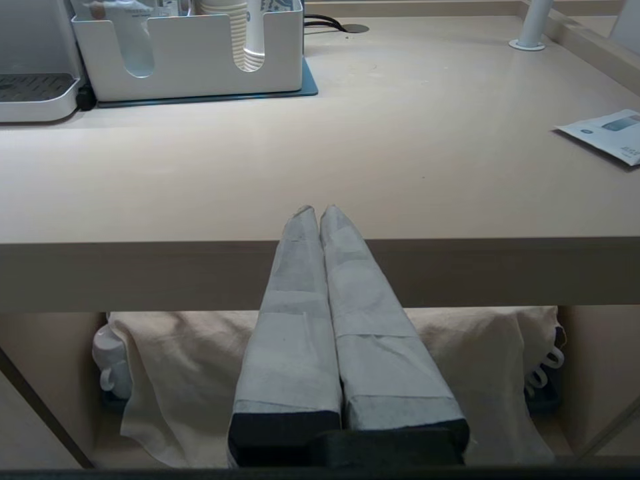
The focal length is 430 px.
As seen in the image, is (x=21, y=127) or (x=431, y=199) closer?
(x=431, y=199)

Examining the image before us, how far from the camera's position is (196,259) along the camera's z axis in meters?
0.371

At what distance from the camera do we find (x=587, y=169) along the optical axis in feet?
1.543

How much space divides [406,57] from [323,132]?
294mm

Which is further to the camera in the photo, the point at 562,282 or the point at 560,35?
the point at 560,35

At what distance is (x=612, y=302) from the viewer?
454 mm

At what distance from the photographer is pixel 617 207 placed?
0.422 m

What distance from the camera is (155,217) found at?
0.381 m

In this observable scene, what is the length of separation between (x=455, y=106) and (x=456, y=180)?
17.6 cm

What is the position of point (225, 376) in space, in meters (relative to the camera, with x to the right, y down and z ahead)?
(-0.155, 0.221, 0.688)

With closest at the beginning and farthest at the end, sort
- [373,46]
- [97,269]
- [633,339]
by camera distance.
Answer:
[97,269]
[633,339]
[373,46]

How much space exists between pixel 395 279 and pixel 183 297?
0.200 meters

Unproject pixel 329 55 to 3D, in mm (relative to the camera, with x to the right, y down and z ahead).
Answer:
(12, -299, 712)

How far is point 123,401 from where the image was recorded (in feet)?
2.319

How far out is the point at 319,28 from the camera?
0.823 m

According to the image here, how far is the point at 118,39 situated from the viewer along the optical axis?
505 millimetres

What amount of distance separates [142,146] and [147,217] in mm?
135

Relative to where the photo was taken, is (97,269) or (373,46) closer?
(97,269)

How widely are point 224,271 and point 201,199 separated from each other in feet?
0.243

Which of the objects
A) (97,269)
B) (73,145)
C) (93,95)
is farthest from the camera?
(93,95)

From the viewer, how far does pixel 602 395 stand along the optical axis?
68.0 cm

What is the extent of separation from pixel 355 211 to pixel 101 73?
0.380 metres

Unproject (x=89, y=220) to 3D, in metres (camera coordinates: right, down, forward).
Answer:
(-0.208, -0.018, 0.374)
